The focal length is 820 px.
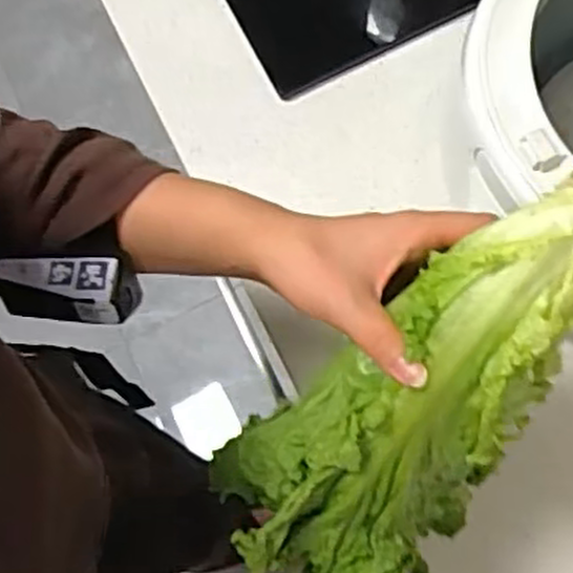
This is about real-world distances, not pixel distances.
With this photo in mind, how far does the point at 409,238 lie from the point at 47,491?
195 millimetres

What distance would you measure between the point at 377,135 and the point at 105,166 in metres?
0.29

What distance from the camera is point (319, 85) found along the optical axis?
26.32 inches

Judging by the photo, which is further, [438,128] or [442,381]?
[438,128]

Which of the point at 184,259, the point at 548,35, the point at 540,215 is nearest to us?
the point at 540,215

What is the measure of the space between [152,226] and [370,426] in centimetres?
14.8

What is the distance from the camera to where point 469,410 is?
0.36 meters

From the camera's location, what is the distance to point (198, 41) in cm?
69.4

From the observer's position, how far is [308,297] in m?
0.39

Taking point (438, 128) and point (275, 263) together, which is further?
point (438, 128)

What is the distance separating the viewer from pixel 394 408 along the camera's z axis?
366 millimetres

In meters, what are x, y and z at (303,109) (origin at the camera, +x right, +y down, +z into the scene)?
(0.014, -0.144, 0.672)

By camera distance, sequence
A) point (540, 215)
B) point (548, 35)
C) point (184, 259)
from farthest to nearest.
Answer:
point (548, 35) > point (184, 259) > point (540, 215)

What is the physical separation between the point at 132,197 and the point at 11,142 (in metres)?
0.07

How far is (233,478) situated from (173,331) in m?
1.06

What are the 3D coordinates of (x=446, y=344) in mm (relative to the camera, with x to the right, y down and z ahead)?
(69, 25, 351)

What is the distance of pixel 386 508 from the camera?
0.39 m

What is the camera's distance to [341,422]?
0.37 m

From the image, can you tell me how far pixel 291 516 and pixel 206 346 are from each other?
111.8cm

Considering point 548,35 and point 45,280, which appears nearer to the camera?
point 45,280

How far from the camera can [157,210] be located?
41.2 centimetres

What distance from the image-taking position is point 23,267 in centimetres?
41.1

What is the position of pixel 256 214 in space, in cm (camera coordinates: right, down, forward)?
(-1.5, -3.5, 40.5)
